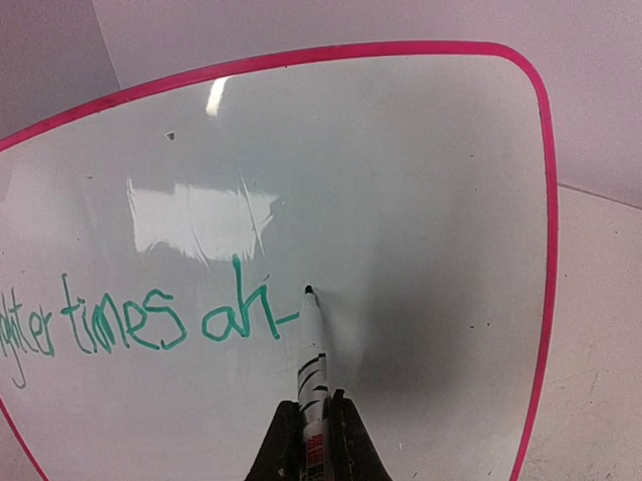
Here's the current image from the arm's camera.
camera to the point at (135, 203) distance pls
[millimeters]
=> approximately 128 mm
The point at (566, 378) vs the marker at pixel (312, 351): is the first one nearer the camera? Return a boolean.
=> false
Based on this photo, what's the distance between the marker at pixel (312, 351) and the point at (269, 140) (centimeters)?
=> approximately 7.7 cm
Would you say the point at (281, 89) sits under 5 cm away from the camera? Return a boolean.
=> false
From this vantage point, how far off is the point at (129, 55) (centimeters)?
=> approximately 62.6 cm
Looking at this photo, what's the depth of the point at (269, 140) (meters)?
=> approximately 0.124 m
